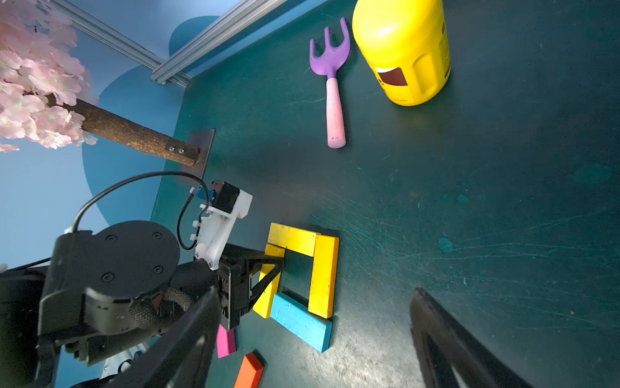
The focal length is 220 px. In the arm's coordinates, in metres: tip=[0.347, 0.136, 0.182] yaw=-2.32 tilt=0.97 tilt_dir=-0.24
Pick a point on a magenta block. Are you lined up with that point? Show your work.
Magenta block: at (227, 345)
Where the gripper would land if lowered straight down: (407, 287)
Error right in the image ≈ -0.279 m
Error up in the image ≈ -0.090 m
Image right, in the arm's axes = (cos(yaw), sin(yaw)) = (cos(-2.32), sin(-2.32)) = (-0.681, -0.732)
Image up, in the arm's axes = (-sin(yaw), cos(yaw)) = (0.732, -0.681)
Move = error right × image right + error up × image up = -0.279 × (-0.681, -0.732) + (-0.090) × (0.732, -0.681) = (0.124, 0.266) m
Target = tip + move = (0.347, 0.136) + (0.124, 0.266) = (0.471, 0.402) m
Length of the move = √(0.124² + 0.266²) = 0.293 m
Lined up (within 0.02 m)? 0.293 ≥ 0.02, so no
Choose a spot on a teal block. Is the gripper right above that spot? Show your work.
Teal block: at (308, 326)
Where the gripper would land if lowered straight down: (407, 287)
Error right in the image ≈ -0.117 m
Error up in the image ≈ -0.046 m
Image right, in the arm's axes = (cos(yaw), sin(yaw)) = (cos(-2.32), sin(-2.32)) = (-0.681, -0.732)
Image up, in the arm's axes = (-sin(yaw), cos(yaw)) = (0.732, -0.681)
Move = error right × image right + error up × image up = -0.117 × (-0.681, -0.732) + (-0.046) × (0.732, -0.681) = (0.046, 0.117) m
Target = tip + move = (0.347, 0.136) + (0.046, 0.117) = (0.393, 0.253) m
Length of the move = √(0.046² + 0.117²) = 0.126 m
Lined up (within 0.02 m)? 0.126 ≥ 0.02, so no
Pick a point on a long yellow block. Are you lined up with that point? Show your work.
Long yellow block: at (289, 237)
Where the gripper would land if lowered straight down: (407, 287)
Error right in the image ≈ -0.153 m
Error up in the image ≈ 0.057 m
Image right, in the arm's axes = (cos(yaw), sin(yaw)) = (cos(-2.32), sin(-2.32)) = (-0.681, -0.732)
Image up, in the arm's axes = (-sin(yaw), cos(yaw)) = (0.732, -0.681)
Move = error right × image right + error up × image up = -0.153 × (-0.681, -0.732) + 0.057 × (0.732, -0.681) = (0.146, 0.073) m
Target = tip + move = (0.347, 0.136) + (0.146, 0.073) = (0.493, 0.209) m
Length of the move = √(0.146² + 0.073²) = 0.163 m
Lined up (within 0.02 m)? 0.163 ≥ 0.02, so no
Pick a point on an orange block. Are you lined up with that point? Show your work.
Orange block: at (250, 372)
Where the gripper would land if lowered straight down: (407, 287)
Error right in the image ≈ -0.220 m
Error up in the image ≈ -0.112 m
Image right, in the arm's axes = (cos(yaw), sin(yaw)) = (cos(-2.32), sin(-2.32)) = (-0.681, -0.732)
Image up, in the arm's axes = (-sin(yaw), cos(yaw)) = (0.732, -0.681)
Move = error right × image right + error up × image up = -0.220 × (-0.681, -0.732) + (-0.112) × (0.732, -0.681) = (0.068, 0.237) m
Target = tip + move = (0.347, 0.136) + (0.068, 0.237) = (0.415, 0.373) m
Length of the move = √(0.068² + 0.237²) = 0.247 m
Lined up (within 0.02 m)? 0.247 ≥ 0.02, so no
